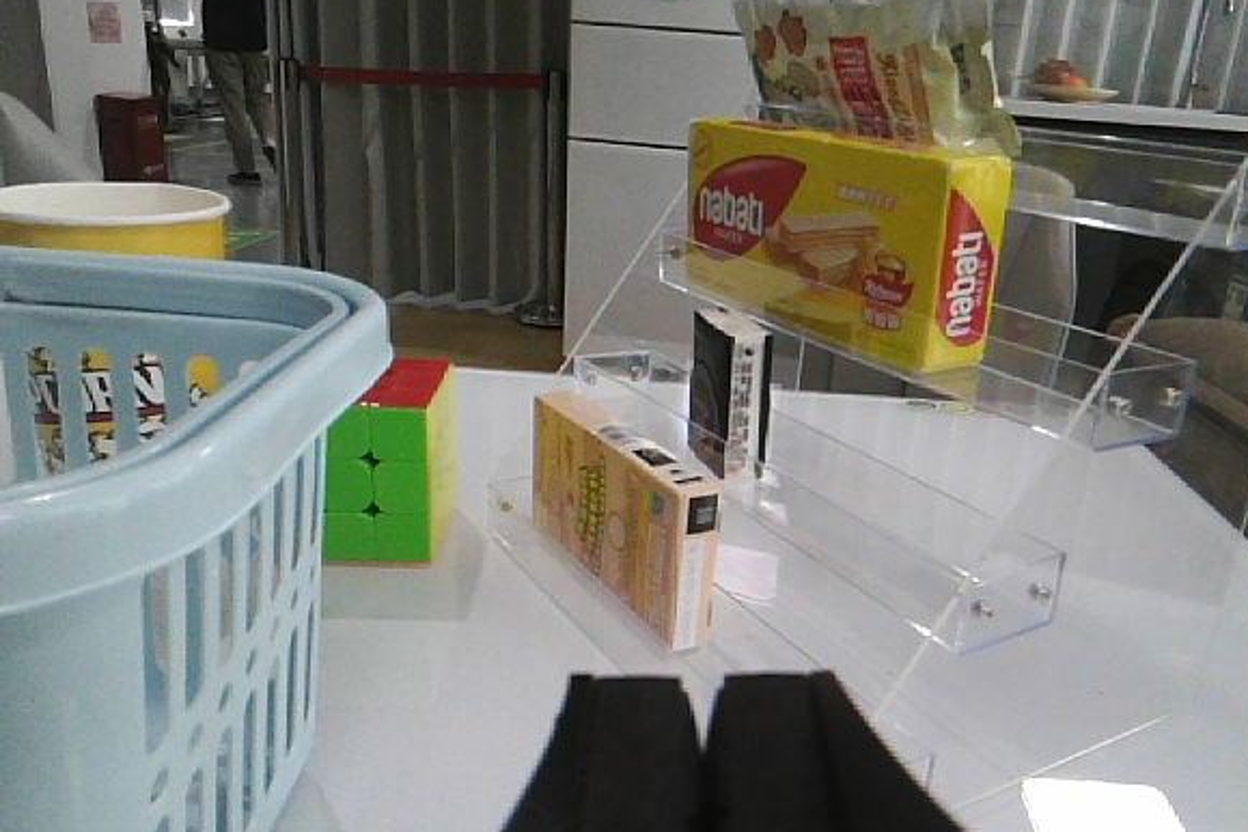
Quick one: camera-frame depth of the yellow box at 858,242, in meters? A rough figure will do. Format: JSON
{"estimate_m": 0.48}
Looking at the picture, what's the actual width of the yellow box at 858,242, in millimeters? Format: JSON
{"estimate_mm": 91}
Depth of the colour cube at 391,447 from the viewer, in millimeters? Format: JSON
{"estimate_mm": 544}
